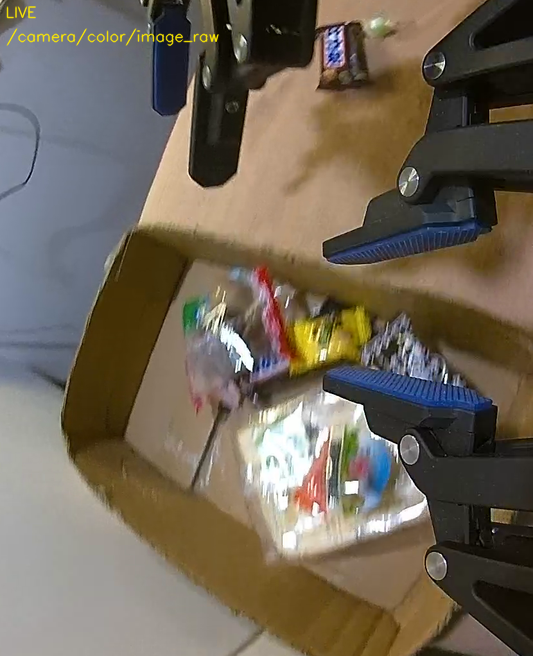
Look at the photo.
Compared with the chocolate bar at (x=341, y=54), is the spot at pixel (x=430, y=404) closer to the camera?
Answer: yes
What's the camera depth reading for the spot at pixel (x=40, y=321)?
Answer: 0.652 m
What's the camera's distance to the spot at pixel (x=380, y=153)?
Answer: 0.231 m
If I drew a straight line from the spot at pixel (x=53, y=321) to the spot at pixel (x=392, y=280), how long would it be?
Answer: 0.664 m
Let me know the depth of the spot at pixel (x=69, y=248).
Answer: 0.678 m
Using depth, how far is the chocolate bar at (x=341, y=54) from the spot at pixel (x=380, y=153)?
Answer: 0.086 m
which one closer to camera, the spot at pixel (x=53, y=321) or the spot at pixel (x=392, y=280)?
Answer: the spot at pixel (x=392, y=280)
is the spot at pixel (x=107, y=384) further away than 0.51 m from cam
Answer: no
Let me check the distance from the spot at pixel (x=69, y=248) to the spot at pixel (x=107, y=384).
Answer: 0.529 m
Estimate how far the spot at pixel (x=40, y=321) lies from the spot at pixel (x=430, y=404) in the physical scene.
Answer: 0.735 m
